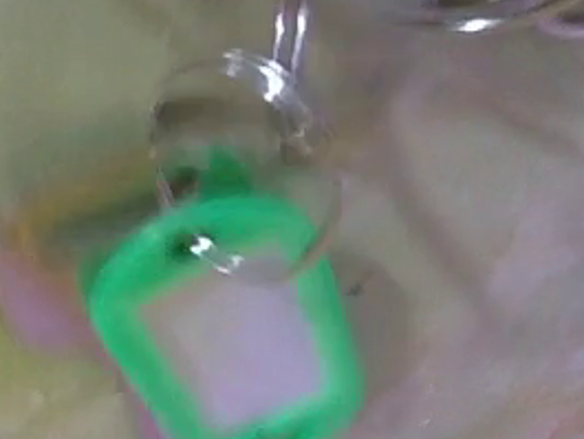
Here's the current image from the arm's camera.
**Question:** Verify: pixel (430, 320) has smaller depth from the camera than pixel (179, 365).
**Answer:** no

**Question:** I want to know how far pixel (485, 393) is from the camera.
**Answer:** 125 mm

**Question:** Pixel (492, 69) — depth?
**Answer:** 84 mm

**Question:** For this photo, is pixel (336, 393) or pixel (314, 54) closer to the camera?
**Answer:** pixel (314, 54)

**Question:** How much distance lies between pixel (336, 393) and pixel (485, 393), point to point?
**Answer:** 36 mm

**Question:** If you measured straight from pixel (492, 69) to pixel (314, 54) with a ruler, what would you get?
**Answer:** 20 mm

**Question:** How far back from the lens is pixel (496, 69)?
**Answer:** 84 mm

